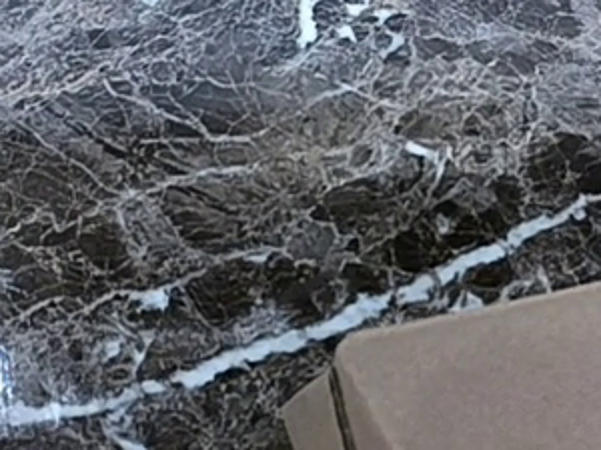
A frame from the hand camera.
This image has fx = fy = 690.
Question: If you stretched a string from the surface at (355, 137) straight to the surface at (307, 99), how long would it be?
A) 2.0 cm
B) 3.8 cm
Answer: A

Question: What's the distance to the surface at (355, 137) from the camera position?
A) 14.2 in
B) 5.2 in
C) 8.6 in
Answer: C

